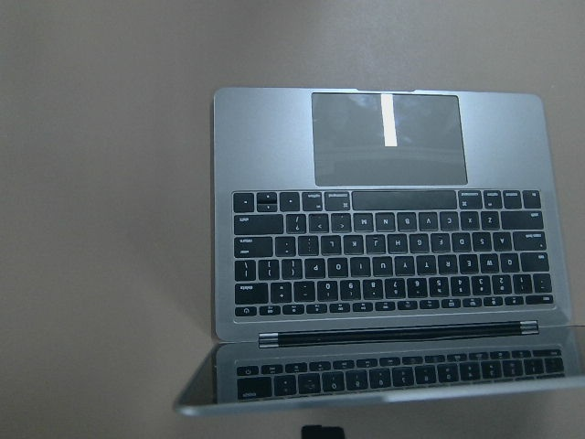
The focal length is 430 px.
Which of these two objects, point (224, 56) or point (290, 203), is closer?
point (290, 203)

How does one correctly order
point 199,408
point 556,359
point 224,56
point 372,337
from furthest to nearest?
1. point 224,56
2. point 372,337
3. point 556,359
4. point 199,408

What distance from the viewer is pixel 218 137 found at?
0.36 metres

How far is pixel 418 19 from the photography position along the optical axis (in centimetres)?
40.9

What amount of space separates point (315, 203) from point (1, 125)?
0.27 metres

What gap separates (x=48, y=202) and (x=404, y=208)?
295mm

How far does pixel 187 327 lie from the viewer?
0.34m

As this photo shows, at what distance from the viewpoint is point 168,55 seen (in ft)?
1.24

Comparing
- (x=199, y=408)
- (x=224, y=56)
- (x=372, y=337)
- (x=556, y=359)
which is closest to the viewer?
(x=199, y=408)

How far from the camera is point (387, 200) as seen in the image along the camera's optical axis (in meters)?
0.36

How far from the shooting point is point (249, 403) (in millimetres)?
156

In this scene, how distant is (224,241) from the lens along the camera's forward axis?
0.35 meters

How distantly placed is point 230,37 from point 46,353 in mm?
305

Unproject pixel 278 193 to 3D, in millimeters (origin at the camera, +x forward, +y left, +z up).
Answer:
(358, 12, 24)

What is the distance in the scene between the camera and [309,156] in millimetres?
365

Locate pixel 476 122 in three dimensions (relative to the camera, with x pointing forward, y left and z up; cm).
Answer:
(38.8, -16.8, 9.1)

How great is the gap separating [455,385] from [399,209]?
179 mm

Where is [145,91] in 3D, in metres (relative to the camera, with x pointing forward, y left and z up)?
(0.369, 0.128, 0.114)

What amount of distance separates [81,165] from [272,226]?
0.545ft

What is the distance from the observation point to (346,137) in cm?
37.2

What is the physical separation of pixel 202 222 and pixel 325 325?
132 mm
